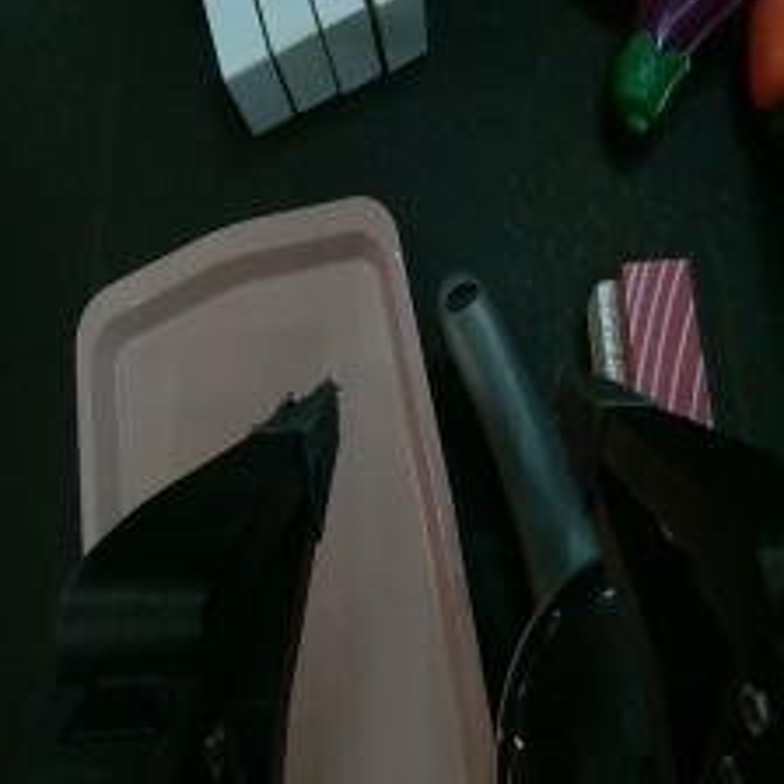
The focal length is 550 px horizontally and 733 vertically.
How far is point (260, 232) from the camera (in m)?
0.247
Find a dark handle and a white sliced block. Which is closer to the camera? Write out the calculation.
Dark handle: at (502, 414), depth ≈ 19.7 cm
White sliced block: at (292, 26), depth ≈ 23.6 cm
Depths: 19.7 < 23.6
Closer: dark handle
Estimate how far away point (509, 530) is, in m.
0.225
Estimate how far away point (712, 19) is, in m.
0.236
